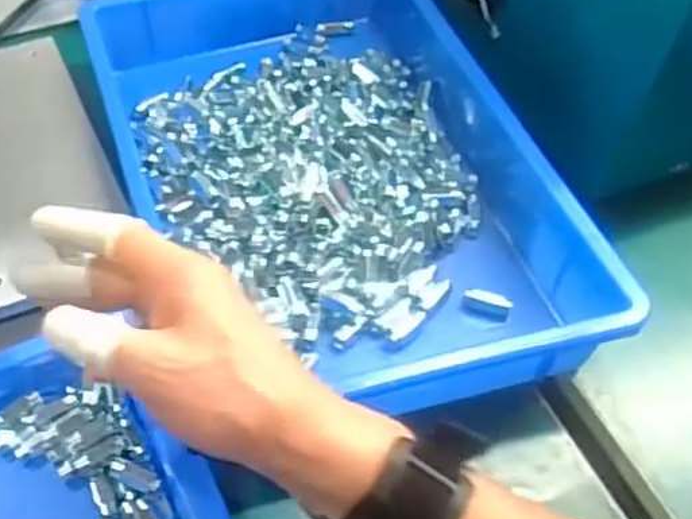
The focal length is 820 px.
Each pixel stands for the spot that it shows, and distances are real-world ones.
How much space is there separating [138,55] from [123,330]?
1.150 feet

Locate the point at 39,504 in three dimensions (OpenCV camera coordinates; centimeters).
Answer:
(-16.2, 12.9, 40.9)

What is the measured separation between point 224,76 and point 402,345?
0.853 ft

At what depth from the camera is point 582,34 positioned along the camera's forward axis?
53.0 cm

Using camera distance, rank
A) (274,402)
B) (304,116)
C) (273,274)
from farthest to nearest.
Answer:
(304,116) > (273,274) > (274,402)

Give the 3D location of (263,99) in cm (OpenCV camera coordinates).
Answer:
(-6.1, -11.3, 58.3)

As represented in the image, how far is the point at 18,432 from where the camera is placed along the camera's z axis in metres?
0.42

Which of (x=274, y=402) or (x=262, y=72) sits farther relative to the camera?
(x=262, y=72)

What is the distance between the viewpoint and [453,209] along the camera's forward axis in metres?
0.55

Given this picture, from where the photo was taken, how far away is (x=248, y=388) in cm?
31.7

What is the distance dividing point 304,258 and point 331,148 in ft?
0.25

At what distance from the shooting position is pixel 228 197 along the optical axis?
0.50 metres

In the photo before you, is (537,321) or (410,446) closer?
(410,446)

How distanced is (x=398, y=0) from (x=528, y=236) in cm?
22.9

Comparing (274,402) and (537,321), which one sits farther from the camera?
(537,321)

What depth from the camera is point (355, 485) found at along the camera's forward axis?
1.044ft

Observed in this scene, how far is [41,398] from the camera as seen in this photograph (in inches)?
16.89

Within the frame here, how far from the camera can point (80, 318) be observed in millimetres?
337

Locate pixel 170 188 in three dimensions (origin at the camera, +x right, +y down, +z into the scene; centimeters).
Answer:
(-11.6, -4.7, 52.4)

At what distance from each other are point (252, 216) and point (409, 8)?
0.24 meters

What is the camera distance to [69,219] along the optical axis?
36.1 cm

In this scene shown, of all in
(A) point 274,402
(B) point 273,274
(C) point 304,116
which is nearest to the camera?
(A) point 274,402

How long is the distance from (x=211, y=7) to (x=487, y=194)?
0.26 m
